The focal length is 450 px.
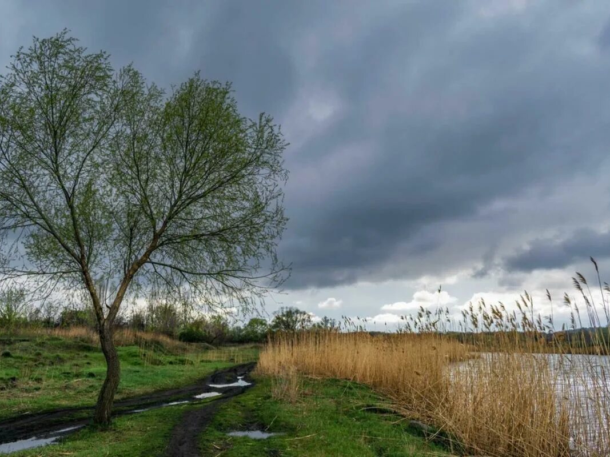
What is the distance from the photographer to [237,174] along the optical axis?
10.3 m

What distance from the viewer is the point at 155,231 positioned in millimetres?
9895

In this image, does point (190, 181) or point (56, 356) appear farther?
point (56, 356)

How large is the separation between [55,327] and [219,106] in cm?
3129

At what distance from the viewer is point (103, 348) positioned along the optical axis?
9.58 meters

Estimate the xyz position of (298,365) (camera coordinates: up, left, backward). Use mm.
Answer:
(-5240, 248, -17062)

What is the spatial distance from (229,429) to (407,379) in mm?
5068

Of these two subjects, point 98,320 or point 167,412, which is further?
point 167,412

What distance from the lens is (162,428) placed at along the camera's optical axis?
9078mm

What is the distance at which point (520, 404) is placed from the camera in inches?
307

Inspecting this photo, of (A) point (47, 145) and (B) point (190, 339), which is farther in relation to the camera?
(B) point (190, 339)

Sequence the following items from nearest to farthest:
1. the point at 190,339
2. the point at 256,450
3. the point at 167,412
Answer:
the point at 256,450
the point at 167,412
the point at 190,339

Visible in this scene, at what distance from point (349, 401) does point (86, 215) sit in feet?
25.6

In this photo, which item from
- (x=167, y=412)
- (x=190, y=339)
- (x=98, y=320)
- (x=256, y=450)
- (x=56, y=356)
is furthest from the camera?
(x=190, y=339)

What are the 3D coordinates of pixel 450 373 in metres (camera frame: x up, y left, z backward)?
(-3.36, -3.35, -10.44)

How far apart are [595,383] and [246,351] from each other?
128ft

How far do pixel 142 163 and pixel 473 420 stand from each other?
8.73 metres

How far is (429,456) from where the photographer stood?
725cm

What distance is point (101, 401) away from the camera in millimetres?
9198

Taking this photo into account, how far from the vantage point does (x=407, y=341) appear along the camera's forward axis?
13.0 m

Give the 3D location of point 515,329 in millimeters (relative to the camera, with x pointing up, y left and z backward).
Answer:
(-1921, -4010, -8639)

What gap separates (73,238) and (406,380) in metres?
8.95

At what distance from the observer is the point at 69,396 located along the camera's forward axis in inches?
540
